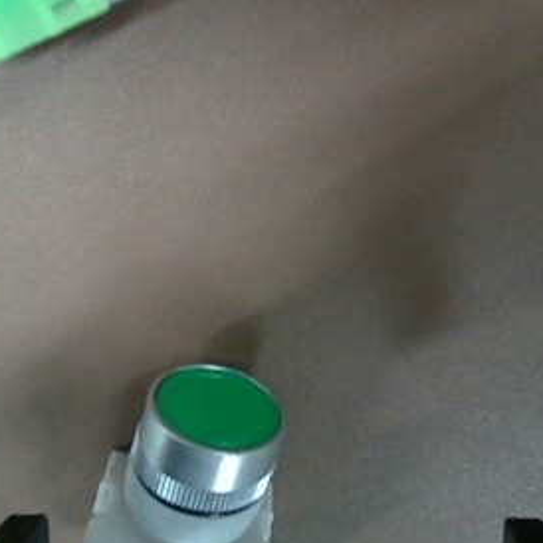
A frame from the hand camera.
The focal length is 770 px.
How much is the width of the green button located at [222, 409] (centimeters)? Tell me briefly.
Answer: Around 2.4 centimeters across.
